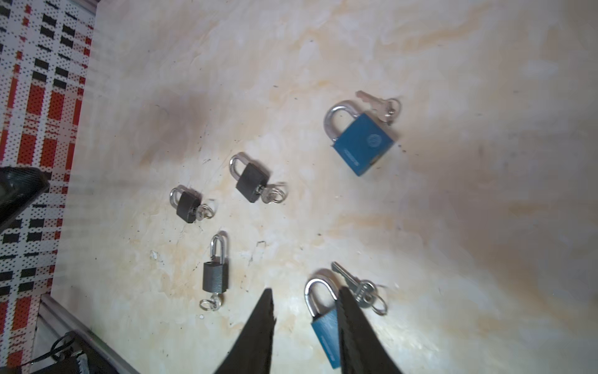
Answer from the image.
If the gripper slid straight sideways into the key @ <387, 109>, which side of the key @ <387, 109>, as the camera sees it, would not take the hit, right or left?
right
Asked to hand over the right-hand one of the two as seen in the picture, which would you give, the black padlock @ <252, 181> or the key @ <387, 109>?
the key
